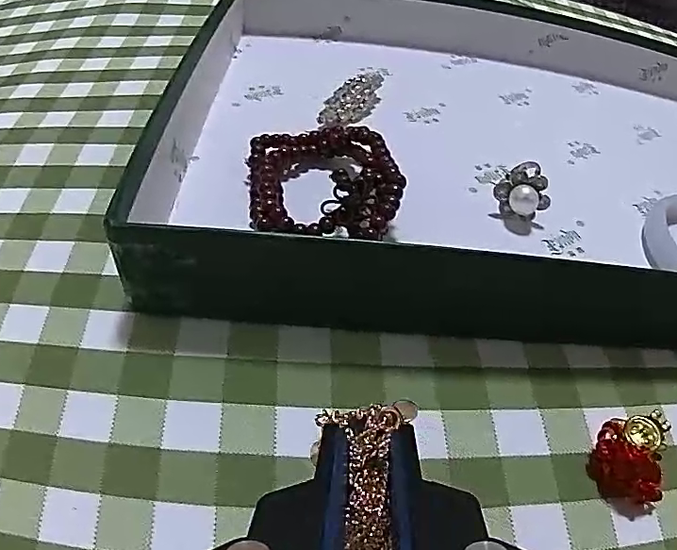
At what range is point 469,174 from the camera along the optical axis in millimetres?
226

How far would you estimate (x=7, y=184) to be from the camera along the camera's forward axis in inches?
7.95

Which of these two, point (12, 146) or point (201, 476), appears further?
point (12, 146)

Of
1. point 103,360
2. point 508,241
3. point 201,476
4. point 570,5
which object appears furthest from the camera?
point 570,5

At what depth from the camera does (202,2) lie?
0.333m

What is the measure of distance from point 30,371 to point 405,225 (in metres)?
0.130

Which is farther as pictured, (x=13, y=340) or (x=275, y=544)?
(x=13, y=340)

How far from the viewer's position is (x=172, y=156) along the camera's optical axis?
0.637 feet

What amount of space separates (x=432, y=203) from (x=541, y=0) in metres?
0.384

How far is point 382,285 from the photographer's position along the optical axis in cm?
15.1

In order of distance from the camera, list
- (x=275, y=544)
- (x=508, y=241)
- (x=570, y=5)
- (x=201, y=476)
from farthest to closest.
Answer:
(x=570, y=5) → (x=508, y=241) → (x=201, y=476) → (x=275, y=544)

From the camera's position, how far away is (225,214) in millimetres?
195

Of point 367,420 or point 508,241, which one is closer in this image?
point 367,420

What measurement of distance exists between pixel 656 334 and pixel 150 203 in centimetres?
16.5

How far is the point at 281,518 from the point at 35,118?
0.742 ft

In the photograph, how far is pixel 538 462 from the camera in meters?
0.141

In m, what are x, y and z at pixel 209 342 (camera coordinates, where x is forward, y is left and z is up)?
(0.160, 0.036, -0.019)

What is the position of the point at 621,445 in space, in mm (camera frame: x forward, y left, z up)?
(132, -73, -43)

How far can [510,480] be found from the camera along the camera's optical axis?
13.7cm

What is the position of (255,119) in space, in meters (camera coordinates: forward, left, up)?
(0.239, 0.036, 0.066)

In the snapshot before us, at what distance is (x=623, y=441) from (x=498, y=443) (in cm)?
3.4

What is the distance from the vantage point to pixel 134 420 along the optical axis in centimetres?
14.1
